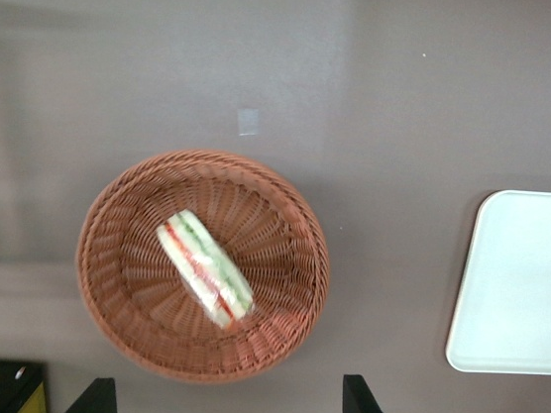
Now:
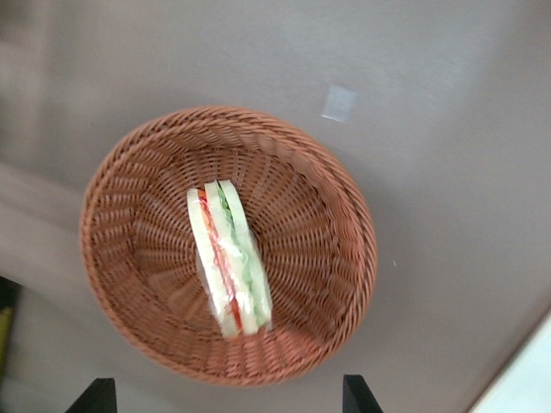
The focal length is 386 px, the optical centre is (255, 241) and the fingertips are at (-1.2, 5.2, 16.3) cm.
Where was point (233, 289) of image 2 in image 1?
[217, 289]
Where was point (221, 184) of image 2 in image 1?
[181, 214]
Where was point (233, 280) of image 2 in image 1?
[214, 282]
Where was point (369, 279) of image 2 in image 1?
[321, 245]
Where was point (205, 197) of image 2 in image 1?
[172, 228]
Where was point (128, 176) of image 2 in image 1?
[105, 235]
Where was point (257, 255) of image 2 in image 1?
[227, 258]
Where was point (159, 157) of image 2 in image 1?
[124, 211]
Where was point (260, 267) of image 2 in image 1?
[232, 266]
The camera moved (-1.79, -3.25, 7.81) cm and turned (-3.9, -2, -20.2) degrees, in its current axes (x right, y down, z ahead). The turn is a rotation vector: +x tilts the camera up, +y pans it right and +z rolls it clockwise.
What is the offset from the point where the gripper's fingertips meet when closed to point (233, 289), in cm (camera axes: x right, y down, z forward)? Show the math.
In image 1: (217, 289)
Lens distortion: small
Without the rotation = (217, 289) rotated by (3.9, 2, 20.2) degrees = (221, 249)
Disparity in y = 249 − 289 = -40 px
Pixels from centre = 249 − 241 = 8 px
Depth = (focal length × move down − pixels from centre × move ahead) / disparity = (386 × (-3.25) − 8 × 7.81) / (-40) = (-1254.5 − 62.48) / (-40) = -1316.98 / (-40) = 32.9 cm
Right of the camera = (x − centre x) × depth / focal length = (233 − 255) × 32.9 / 386 = -1.9 cm
Down from the camera = (y − centre y) × depth / focal length = (289 − 241) × 32.9 / 386 = 4.1 cm
From the fingertips = (right, down, depth) − fingertips = (-1.9, 4.1, 32.9) − (-1.2, 5.2, 16.3) = (-0.7, -1.1, 16.6) cm
Between the fingers? no
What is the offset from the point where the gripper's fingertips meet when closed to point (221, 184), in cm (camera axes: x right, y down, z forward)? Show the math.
In image 1: (181, 214)
Lens distortion: small
Without the rotation = (181, 214) rotated by (3.9, 2, 20.2) degrees = (212, 166)
Disparity in y = 166 − 184 = -18 px
Pixels from centre = 166 − 241 = -75 px
Depth = (focal length × move down − pixels from centre × move ahead) / disparity = (386 × (-3.25) − (-75) × 7.81) / (-18) = (-1254.5 − (-585.75)) / (-18) = -668.75 / (-18) = 37.2 cm
Right of the camera = (x − centre x) × depth / focal length = (221 − 255) × 37.2 / 386 = -3.3 cm
Down from the camera = (y − centre y) × depth / focal length = (184 − 241) × 37.2 / 386 = -5.5 cm
From the fingertips = (right, down, depth) − fingertips = (-3.3, -5.5, 37.2) − (-1.2, 5.2, 16.3) = (-2.1, -10.7, 20.9) cm
Between the fingers? no
